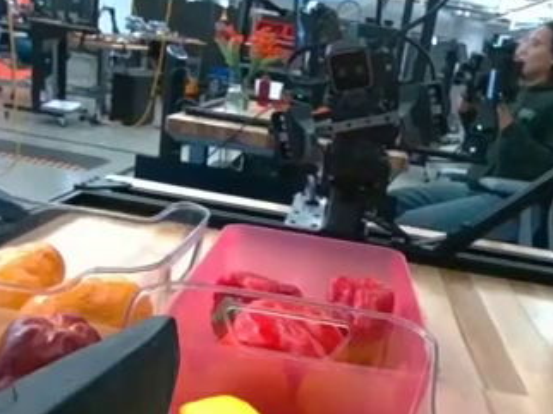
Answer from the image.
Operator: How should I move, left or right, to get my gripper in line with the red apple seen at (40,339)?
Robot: left
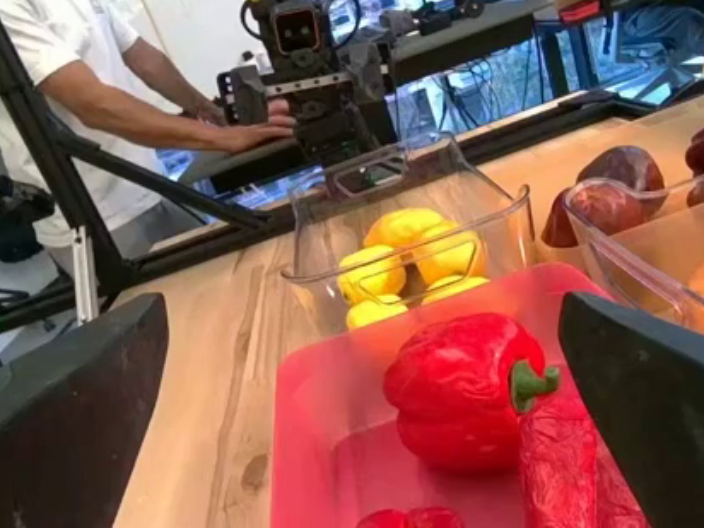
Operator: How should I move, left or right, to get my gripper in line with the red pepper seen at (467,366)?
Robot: right
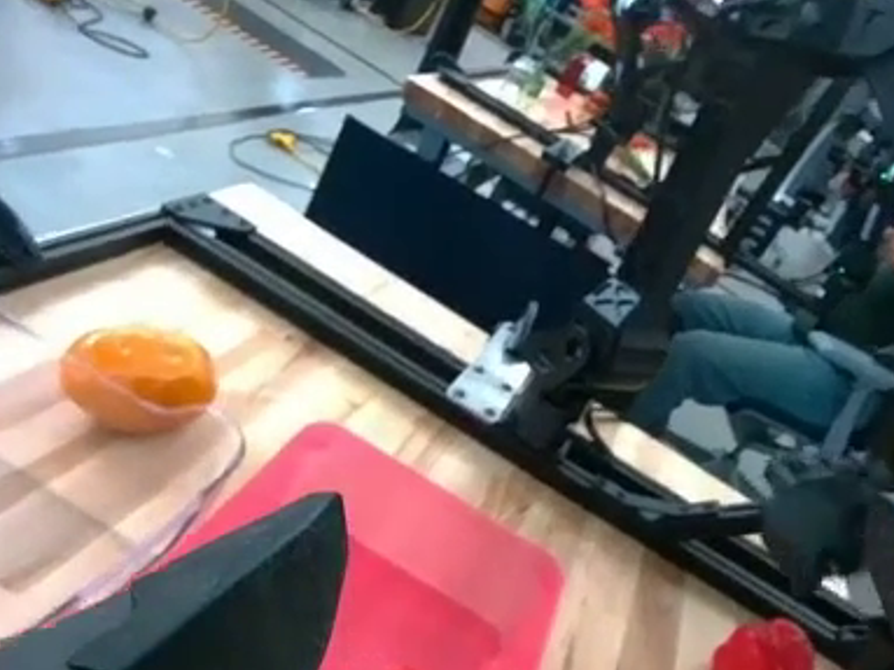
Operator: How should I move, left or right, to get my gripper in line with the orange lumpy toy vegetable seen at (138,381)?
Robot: left
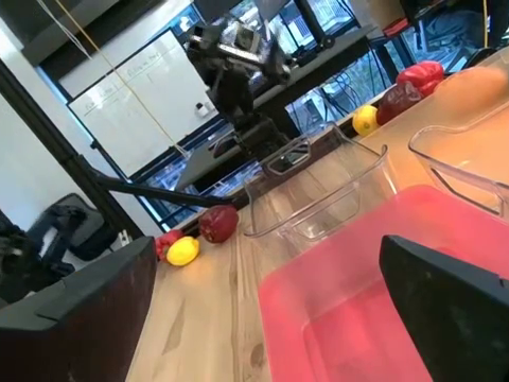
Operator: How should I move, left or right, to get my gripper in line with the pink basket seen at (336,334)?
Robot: right
